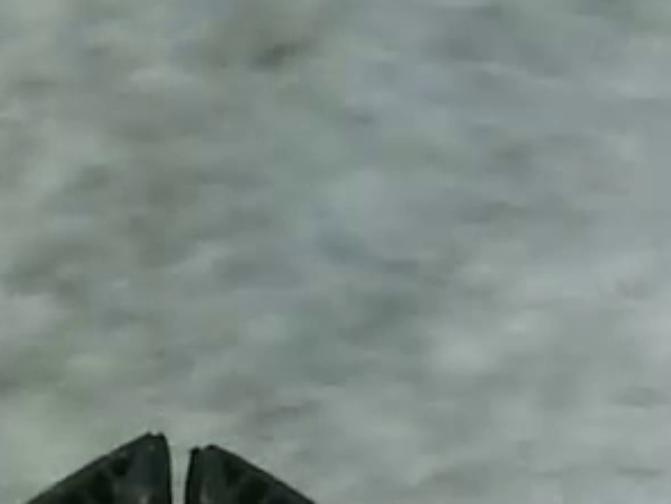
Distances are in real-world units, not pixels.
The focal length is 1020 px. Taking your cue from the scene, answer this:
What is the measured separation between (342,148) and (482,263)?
0.024m

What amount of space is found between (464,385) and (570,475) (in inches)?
0.82

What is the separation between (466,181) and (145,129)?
1.61 inches

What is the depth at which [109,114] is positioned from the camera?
0.125 meters

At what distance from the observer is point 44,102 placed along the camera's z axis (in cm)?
12.3

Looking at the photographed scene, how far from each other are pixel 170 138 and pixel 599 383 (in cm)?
6.6

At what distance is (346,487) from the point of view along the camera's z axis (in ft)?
0.461

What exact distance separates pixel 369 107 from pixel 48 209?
0.138 ft

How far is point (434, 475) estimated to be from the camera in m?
0.141

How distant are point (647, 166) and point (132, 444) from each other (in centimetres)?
7.4

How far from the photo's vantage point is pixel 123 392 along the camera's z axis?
0.438 ft

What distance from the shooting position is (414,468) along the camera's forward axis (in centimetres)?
14.1

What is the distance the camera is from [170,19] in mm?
123

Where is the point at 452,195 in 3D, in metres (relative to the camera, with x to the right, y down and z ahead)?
(0.015, -0.007, 0.132)

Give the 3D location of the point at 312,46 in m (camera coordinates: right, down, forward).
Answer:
(-0.003, -0.025, 0.125)

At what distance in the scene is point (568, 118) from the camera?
0.429 feet

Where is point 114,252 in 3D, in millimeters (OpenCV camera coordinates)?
(-28, 0, 129)

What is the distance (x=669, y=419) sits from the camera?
143 mm
